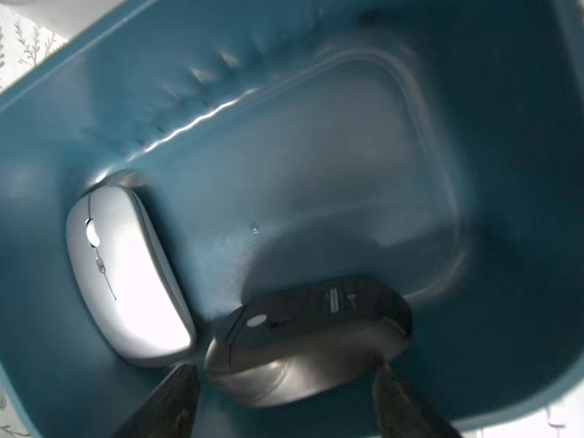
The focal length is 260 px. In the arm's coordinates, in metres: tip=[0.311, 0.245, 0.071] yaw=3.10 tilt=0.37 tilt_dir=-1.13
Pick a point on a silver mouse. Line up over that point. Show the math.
Silver mouse: at (132, 295)
Going straight down, the gripper lands at: (296, 359)
Error right in the image ≈ -0.097 m
Error up in the image ≈ 0.008 m
Image right, in the arm's axes = (cos(yaw), sin(yaw)) = (cos(3.10), sin(3.10)) = (-0.999, 0.042)
Image up, in the arm's axes = (-sin(yaw), cos(yaw)) = (-0.042, -0.999)
Move = error right × image right + error up × image up = -0.097 × (-0.999, 0.042) + 0.008 × (-0.042, -0.999) = (0.097, -0.012) m
Goal = tip + move = (0.311, 0.245) + (0.097, -0.012) = (0.408, 0.233) m
Distance to move = √(0.097² + (-0.012)²) = 0.098 m
Lined up already (within 0.02 m)? 0.098 ≥ 0.02, so no
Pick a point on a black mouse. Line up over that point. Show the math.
Black mouse: at (270, 373)
Going straight down, the gripper lands at: (296, 359)
Error right in the image ≈ -0.011 m
Error up in the image ≈ -0.006 m
Image right, in the arm's axes = (cos(yaw), sin(yaw)) = (cos(3.10), sin(3.10)) = (-0.999, 0.042)
Image up, in the arm's axes = (-sin(yaw), cos(yaw)) = (-0.042, -0.999)
Move = error right × image right + error up × image up = -0.011 × (-0.999, 0.042) + (-0.006) × (-0.042, -0.999) = (0.011, 0.006) m
Goal = tip + move = (0.311, 0.245) + (0.011, 0.006) = (0.322, 0.251) m
Distance to move = √(0.011² + 0.006²) = 0.013 m
Lined up already (within 0.02 m)? 0.013 < 0.02, so yes
